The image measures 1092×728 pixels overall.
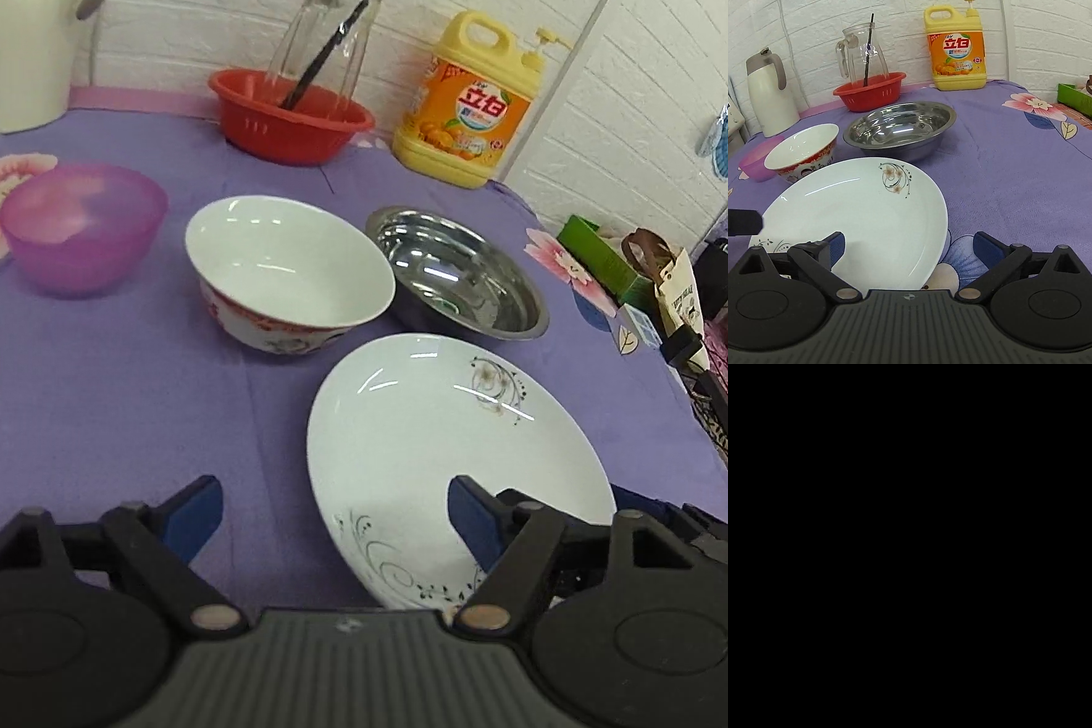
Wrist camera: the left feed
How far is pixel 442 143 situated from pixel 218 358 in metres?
0.452

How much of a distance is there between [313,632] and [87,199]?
0.291m

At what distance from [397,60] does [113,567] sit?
0.653 m

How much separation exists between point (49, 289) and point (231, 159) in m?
0.247

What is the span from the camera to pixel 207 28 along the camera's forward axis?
0.424 m

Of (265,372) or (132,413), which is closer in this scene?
(132,413)

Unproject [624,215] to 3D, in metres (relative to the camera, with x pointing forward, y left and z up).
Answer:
(0.911, -0.607, 0.348)

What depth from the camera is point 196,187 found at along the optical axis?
34.3 cm

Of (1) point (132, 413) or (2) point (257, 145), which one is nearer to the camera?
(1) point (132, 413)

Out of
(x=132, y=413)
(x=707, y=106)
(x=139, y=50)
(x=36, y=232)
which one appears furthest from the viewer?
(x=707, y=106)

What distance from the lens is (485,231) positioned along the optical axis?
505mm

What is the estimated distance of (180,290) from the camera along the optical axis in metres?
0.257

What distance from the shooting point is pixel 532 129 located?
2.210 feet

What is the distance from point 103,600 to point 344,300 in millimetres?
225

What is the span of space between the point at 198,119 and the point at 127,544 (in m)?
0.512

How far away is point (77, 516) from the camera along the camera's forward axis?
0.150 meters

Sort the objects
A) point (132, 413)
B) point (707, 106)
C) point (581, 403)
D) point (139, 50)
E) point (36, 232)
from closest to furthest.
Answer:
point (132, 413) → point (36, 232) → point (581, 403) → point (139, 50) → point (707, 106)

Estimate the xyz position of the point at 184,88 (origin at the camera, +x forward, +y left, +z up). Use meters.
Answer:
(0.475, 0.224, 0.348)

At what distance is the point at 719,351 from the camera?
39.21 inches

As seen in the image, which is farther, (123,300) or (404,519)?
(123,300)

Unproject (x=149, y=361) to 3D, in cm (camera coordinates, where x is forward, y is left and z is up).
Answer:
(21.5, 10.8, 0.1)

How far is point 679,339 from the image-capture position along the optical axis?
0.624m

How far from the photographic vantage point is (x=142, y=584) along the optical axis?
0.219 feet
